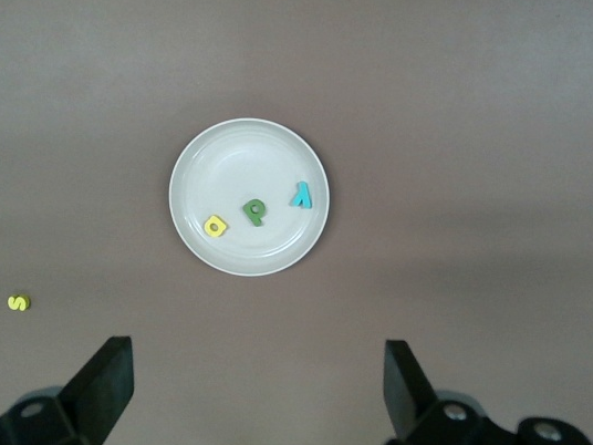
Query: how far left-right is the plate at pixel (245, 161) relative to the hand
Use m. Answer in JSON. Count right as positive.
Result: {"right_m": -0.043}
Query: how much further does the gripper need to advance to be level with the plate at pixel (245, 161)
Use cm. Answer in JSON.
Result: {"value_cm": 38.6}
